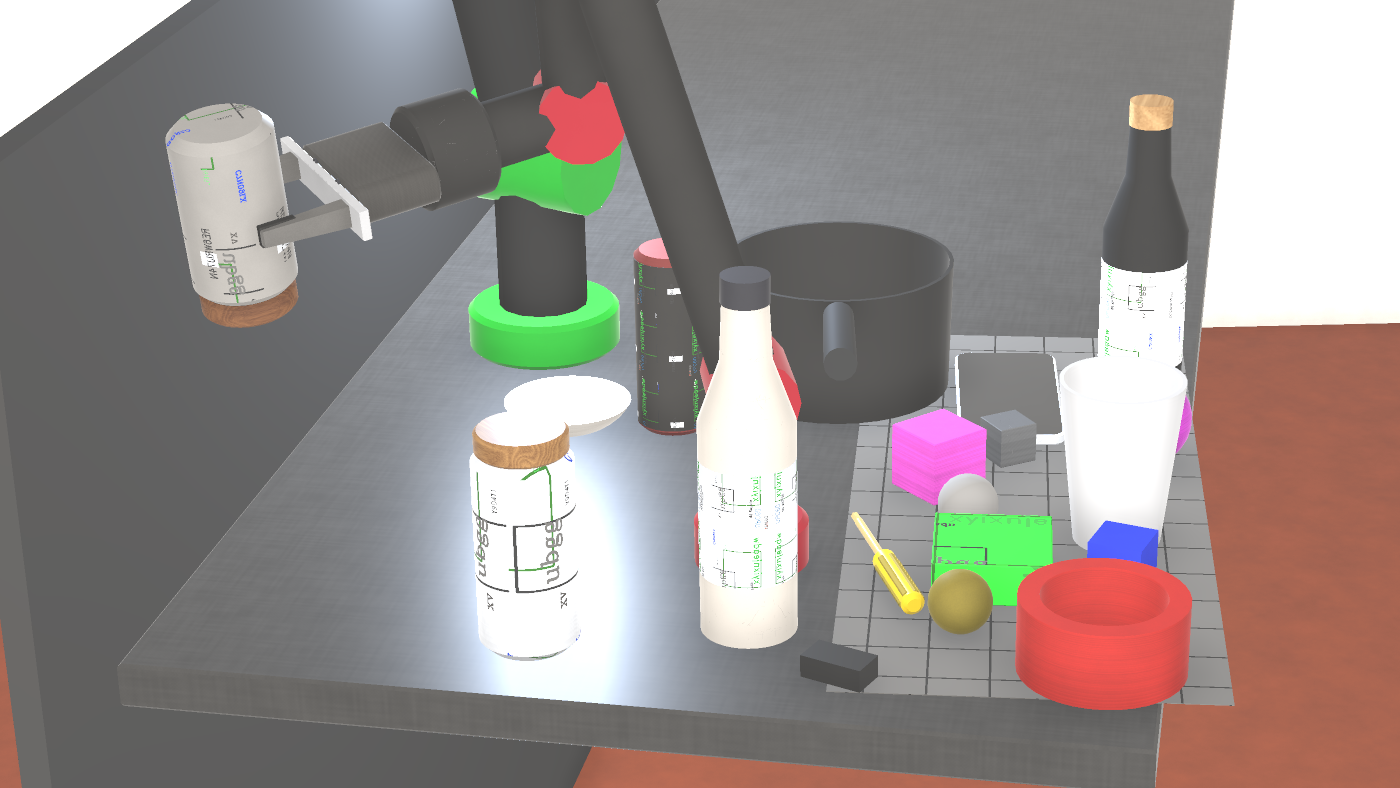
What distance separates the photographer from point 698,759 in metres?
3.197

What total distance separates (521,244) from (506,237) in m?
0.014

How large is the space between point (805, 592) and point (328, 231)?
37.8 cm

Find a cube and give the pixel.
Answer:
[935,452]

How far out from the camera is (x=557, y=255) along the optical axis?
2.115 metres

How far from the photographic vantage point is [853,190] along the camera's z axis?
250.0cm

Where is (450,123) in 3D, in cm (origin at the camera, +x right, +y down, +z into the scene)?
(-15.2, -16.4, 171.2)

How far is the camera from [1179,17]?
300.8cm

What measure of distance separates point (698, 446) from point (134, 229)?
41.0 centimetres

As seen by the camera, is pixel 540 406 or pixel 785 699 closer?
pixel 785 699

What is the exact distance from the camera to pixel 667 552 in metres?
1.834

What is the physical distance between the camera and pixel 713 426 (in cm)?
166.3

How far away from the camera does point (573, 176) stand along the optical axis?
207.4cm

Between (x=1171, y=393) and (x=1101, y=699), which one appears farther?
(x=1171, y=393)

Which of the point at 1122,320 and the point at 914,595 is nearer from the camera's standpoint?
the point at 914,595

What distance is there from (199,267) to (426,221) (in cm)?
78.0

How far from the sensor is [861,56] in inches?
113.84

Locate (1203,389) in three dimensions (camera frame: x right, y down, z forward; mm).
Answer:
(744, -7, 4163)

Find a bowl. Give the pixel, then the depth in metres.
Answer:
(573, 401), 2.054 metres
